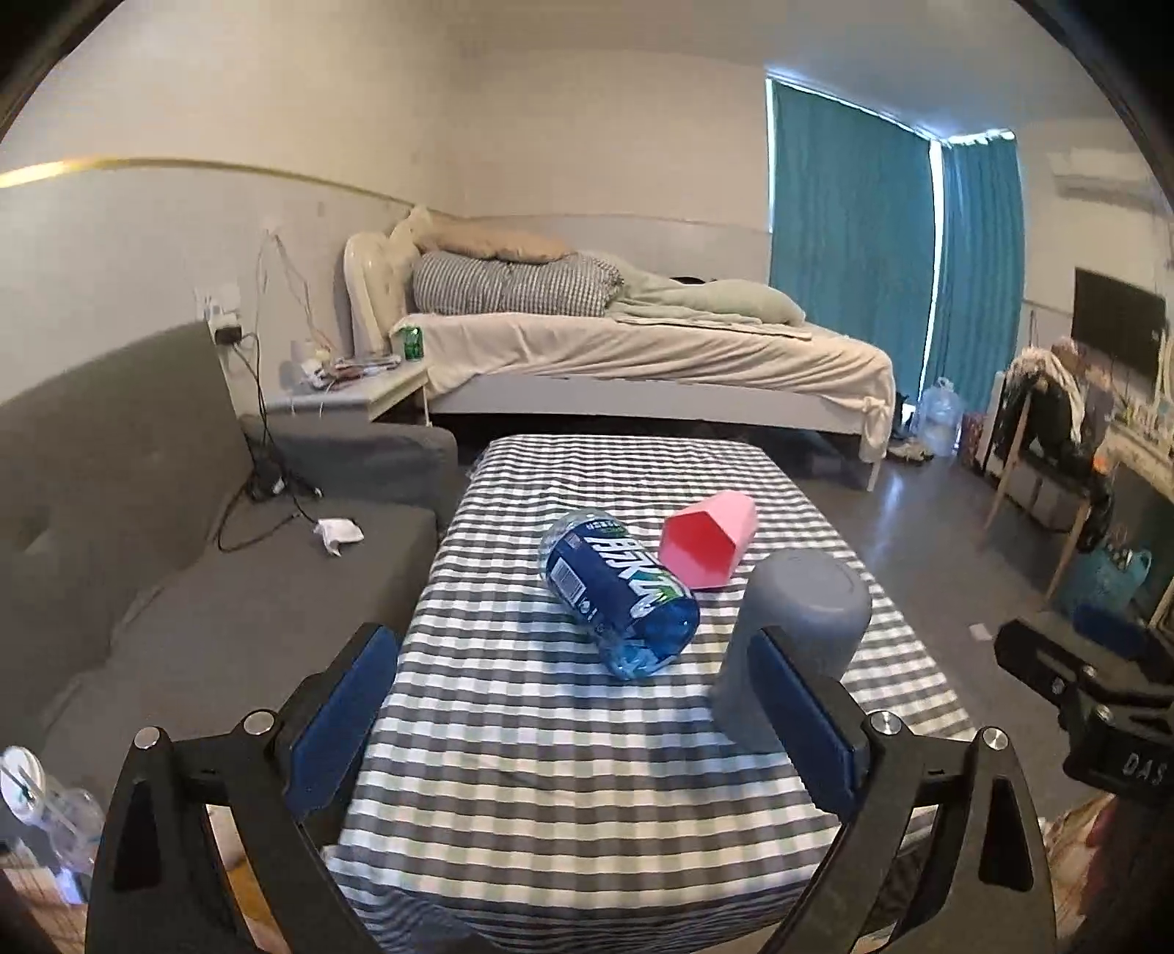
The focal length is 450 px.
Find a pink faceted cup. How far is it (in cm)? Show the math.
Location: (709, 540)
Opposite edges: (671, 515), (743, 556)
Apparent size = sqrt((743 - 671)**2 + (556 - 515)**2) = 83 px
Actual size ~ 6.3 cm
Distance = focal length * actual size / apparent size = 450 * 6.3 / 83 = 34.2 cm
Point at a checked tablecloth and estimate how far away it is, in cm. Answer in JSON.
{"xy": [588, 771], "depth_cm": 20.6}
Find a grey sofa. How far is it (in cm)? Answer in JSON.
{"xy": [184, 551], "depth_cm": 63.3}
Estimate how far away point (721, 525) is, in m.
0.318
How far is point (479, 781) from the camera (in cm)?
19.9
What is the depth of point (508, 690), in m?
0.255
